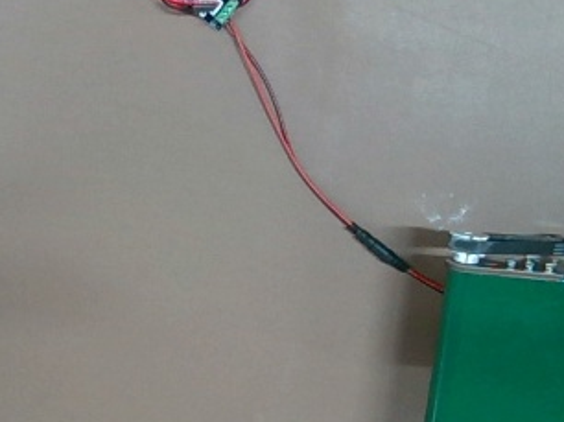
### Where along the depth axis is the point at (222, 118), counting from the camera? Use a full sentence.
Measured from the camera, the point at (222, 118) is 57.0 centimeters away.

### Work out how far the point at (483, 286) is from the camera's viewpoint. Use a full sentence.
The point at (483, 286) has a depth from the camera of 55.1 centimeters.

### Estimate how far from the lens the point at (120, 17) is. Use a full sentence.
As far as I can tell, the point at (120, 17) is 54.4 centimeters from the camera.

### What is the direct line distance between the point at (537, 408) and the point at (146, 146)? Use a full sentence.
Measured point to point, the point at (537, 408) and the point at (146, 146) are 35.7 centimeters apart.

### Checking: how far is the point at (301, 159) from my camera right now? Use a full sentence.
The point at (301, 159) has a depth from the camera of 58.5 centimeters.

### Are the camera and the point at (146, 146) less than 80 centimeters apart? (Y/N)
Y

### For this image, determine the depth of the point at (72, 216). Use a full sentence.
In camera coordinates, the point at (72, 216) has a depth of 56.5 centimeters.

